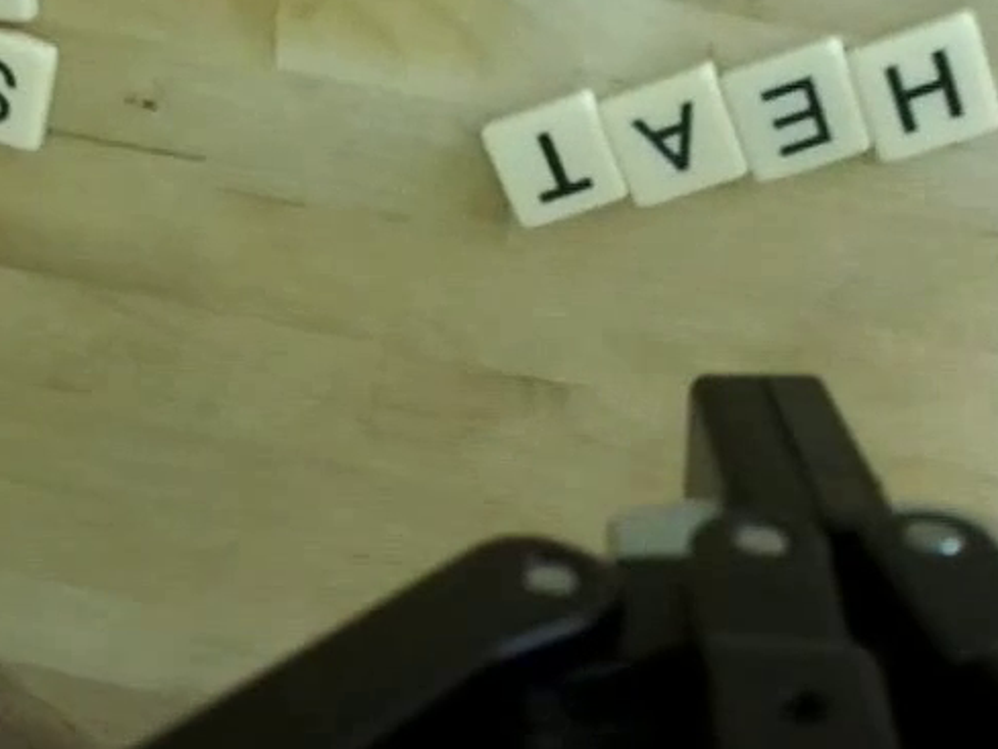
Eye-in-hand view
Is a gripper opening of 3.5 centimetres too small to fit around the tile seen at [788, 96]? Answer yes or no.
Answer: No
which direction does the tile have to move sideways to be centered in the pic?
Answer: left
